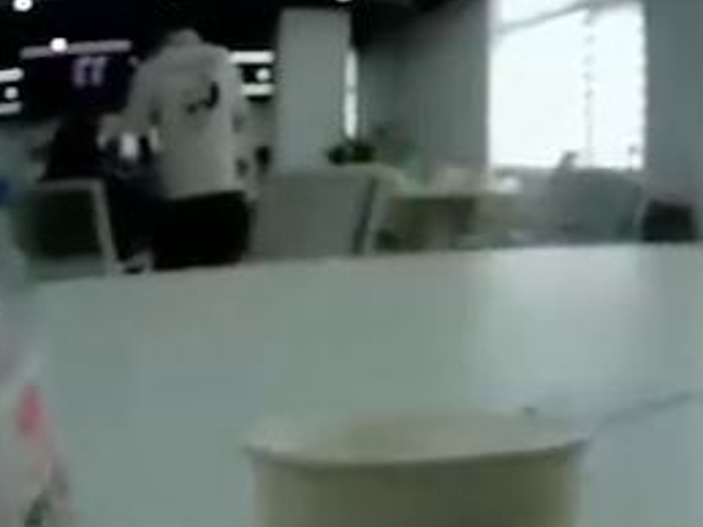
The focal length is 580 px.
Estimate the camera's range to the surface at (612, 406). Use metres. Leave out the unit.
0.306
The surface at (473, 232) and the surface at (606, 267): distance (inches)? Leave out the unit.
93.5
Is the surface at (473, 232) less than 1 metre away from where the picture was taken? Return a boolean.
false
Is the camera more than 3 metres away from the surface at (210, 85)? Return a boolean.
false
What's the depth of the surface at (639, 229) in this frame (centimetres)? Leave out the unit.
235.7
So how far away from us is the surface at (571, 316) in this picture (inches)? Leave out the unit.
20.1
